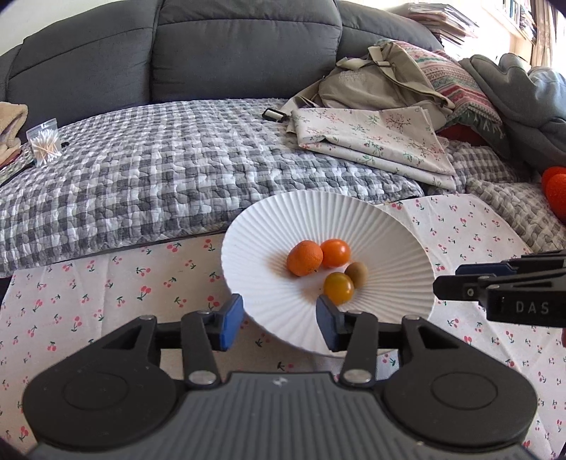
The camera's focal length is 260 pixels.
Question: what is distance between point <234, 141> and point <310, 294>
Give it in centimetres. Number only.
Answer: 26.7

Question: Range to point <193, 297>, in centimetres? Number only.
Answer: 24.8

Question: Guess how far point <165, 312> is from the lens. Give it in centimetres. Number only.
Answer: 23.2

Question: Farther one, point <206, 111> or point <390, 241>?
Answer: point <206, 111>

Question: what is distance of point <121, 401> to the camera
Give it in centimetres. Number only.
Answer: 4.4

Question: Could you tell me how far apart point <390, 241> and point <165, 312> really are, in centimetres? Number only.
Answer: 25.6

Question: Would you say point <234, 141> is behind point <310, 294>, depth-wise, from the camera's view?
Answer: Yes.

Question: What is the Euclidean distance between point <193, 297> and point <121, 401>, in centimetres? Number only.
Answer: 21.0

